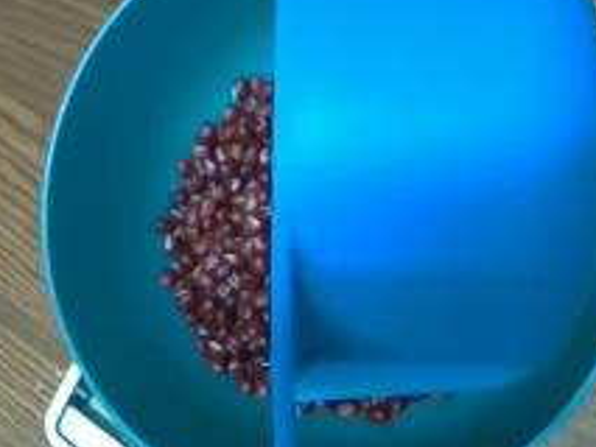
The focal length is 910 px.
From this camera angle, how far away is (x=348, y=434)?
281 millimetres

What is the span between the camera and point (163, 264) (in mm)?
299

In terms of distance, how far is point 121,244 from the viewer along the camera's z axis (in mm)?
289

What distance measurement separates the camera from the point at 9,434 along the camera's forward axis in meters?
0.38

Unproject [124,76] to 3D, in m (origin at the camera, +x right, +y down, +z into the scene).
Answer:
(-0.052, -0.044, 0.278)

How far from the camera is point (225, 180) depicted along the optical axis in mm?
299

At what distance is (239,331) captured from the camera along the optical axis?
0.29 m

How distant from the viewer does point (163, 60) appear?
0.29 m

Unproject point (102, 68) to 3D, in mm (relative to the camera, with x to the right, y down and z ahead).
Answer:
(-57, -45, 270)

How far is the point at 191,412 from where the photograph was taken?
0.27 m

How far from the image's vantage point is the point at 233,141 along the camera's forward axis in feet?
1.00

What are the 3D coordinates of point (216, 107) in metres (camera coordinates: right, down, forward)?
(-0.027, -0.039, 0.311)
